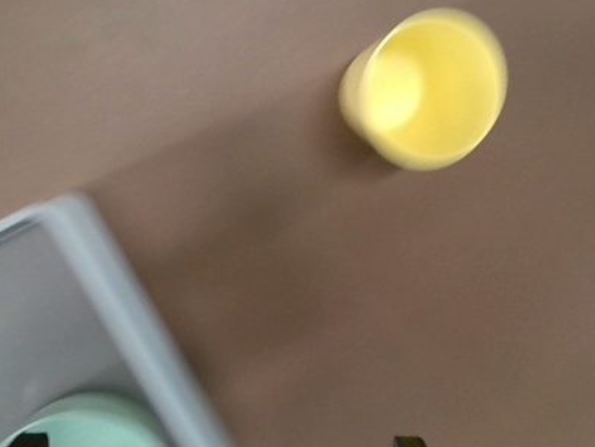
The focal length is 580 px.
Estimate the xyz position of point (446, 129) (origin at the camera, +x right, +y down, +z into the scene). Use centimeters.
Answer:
(8.7, -5.6, 34.9)

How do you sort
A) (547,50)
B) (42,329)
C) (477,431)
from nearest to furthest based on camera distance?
(42,329), (547,50), (477,431)

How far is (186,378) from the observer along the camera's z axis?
400 mm

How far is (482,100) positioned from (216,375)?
249mm

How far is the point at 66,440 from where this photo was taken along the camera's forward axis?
15.22 inches

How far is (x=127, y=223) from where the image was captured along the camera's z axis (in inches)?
14.46

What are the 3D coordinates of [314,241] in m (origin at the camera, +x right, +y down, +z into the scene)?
(0.011, 0.012, 0.396)

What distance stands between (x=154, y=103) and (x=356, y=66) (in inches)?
4.91

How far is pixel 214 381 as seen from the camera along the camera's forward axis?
0.405m

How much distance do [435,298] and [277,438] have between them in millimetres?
155

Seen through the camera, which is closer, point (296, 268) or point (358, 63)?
point (358, 63)

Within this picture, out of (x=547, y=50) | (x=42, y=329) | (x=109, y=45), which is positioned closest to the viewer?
(x=109, y=45)

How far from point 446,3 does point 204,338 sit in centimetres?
27.2

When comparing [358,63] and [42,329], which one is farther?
[42,329]

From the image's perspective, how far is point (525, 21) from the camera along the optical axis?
0.390 meters

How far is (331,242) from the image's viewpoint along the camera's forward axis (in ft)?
1.307

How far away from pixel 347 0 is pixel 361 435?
0.309m

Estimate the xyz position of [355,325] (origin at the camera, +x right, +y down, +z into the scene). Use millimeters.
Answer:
(40, 72, 416)

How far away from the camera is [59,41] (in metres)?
0.335

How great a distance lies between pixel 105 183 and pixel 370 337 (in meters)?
0.213

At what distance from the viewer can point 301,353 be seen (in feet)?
1.356

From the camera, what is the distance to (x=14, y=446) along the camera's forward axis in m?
0.134

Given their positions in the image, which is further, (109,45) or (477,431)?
(477,431)
